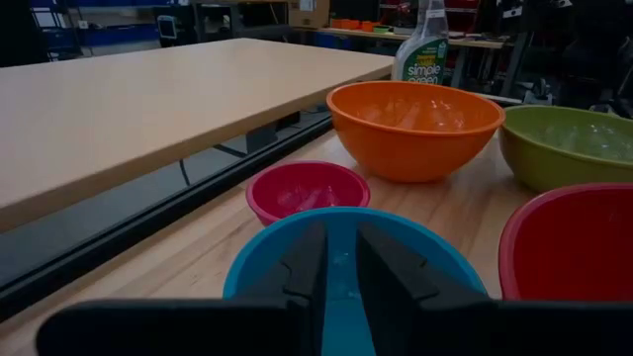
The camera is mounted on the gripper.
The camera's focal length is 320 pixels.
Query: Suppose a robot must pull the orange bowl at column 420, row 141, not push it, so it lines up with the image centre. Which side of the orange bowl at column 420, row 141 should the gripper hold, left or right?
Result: left
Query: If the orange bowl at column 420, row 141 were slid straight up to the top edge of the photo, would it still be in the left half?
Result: no
